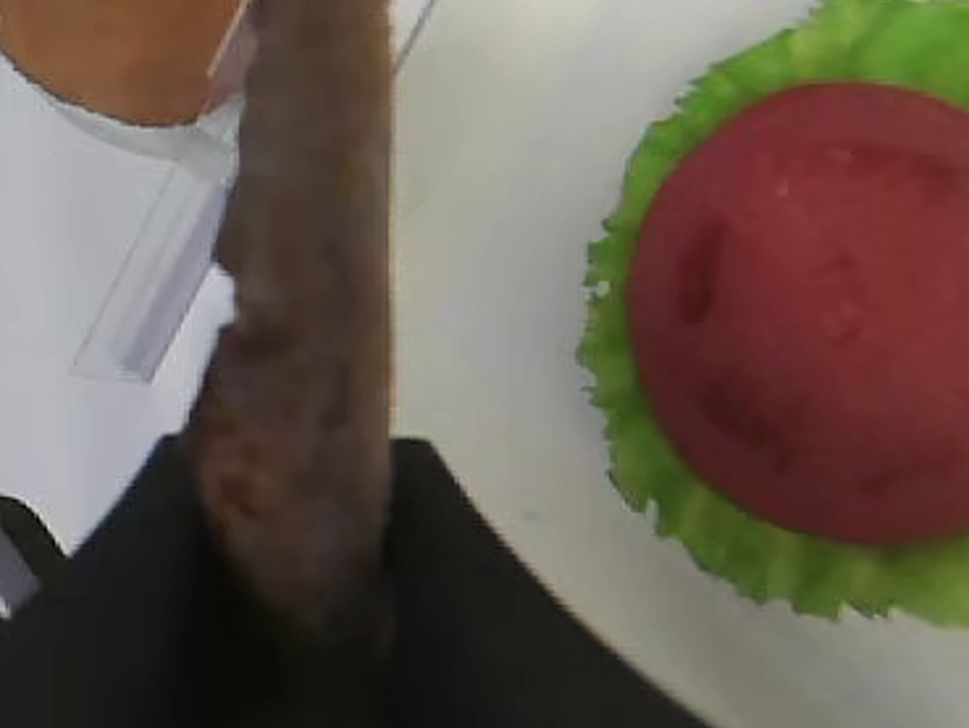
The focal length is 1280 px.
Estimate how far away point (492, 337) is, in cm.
31.8
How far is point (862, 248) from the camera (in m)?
0.230
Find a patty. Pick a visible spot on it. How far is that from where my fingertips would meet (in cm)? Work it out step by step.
Where the fingertips would meet: at (307, 505), depth ≈ 12.2 cm
Patty: at (311, 256), depth ≈ 10.2 cm
Forward = object depth − fingertip depth = 10.2 − 12.2 = -2.0 cm
Right of the fingertips ≈ 0.0 cm
Down from the fingertips ≈ -2.4 cm
Distance = √(forward² + right² + down²) = √((-2.0)² + 0.0² + (-2.4)²) = 3.1 cm
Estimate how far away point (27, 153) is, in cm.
47.5
